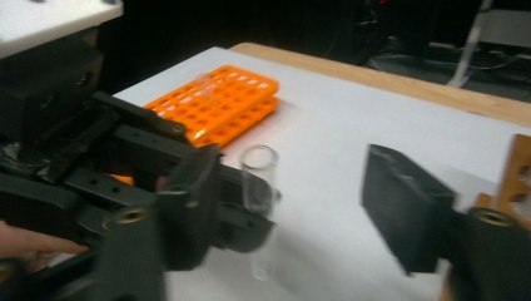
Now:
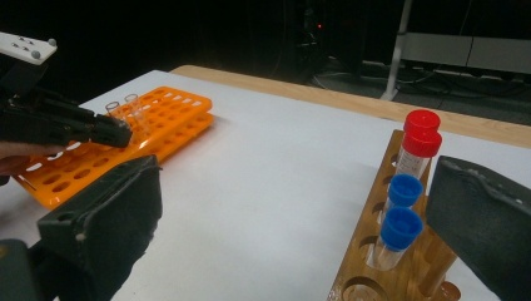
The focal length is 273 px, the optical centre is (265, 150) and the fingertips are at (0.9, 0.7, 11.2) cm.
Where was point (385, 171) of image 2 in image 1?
[510, 186]
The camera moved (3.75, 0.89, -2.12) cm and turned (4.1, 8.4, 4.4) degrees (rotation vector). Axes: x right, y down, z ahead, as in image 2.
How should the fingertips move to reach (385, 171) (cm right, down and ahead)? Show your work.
Same point in image 1: (510, 186)
Lens distortion: small
Without the rotation = (510, 186) rotated by (-4.1, -8.4, -4.4) degrees = (450, 185)
Parallax in x = 450 − 385 = 65 px
Pixels from centre = 450 − 265 = 185 px
Depth = (focal length × move right − pixels from centre × move ahead) ÷ parallax = (273 × 3.75 − 185 × (-2.12)) ÷ 65 = (1023.75 − (-392.2)) ÷ 65 = 1415.95 ÷ 65 = 21.8 cm
Right of the camera = (x − centre x) × depth ÷ focal length = (385 − 265) × 21.8 ÷ 273 = 9.6 cm
Down from the camera = (y − centre y) × depth ÷ focal length = (171 − 150) × 21.8 ÷ 273 = 1.7 cm
From the fingertips = (right, down, depth) − fingertips = (9.6, 1.7, 21.8) − (0.9, 0.7, 11.2) = (8.7, 1.0, 10.6) cm
Is that point where the fingertips would close? no
